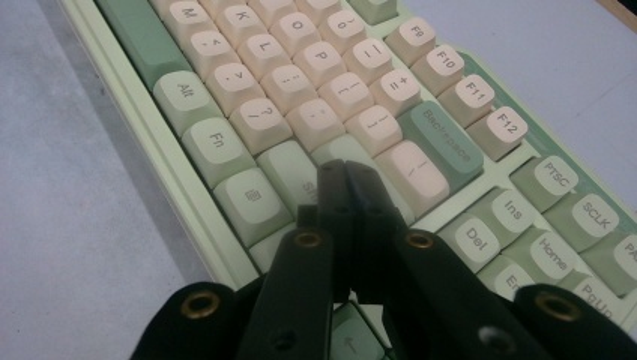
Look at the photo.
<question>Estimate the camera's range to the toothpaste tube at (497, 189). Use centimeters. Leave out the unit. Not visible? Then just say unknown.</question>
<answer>unknown</answer>
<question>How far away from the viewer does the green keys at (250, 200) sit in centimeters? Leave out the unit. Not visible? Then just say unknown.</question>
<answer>10.3</answer>
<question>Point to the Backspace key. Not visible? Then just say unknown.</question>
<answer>(442, 143)</answer>
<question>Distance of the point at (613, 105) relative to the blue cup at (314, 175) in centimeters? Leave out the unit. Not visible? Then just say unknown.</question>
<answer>unknown</answer>
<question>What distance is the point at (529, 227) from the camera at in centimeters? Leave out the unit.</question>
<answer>11.9</answer>
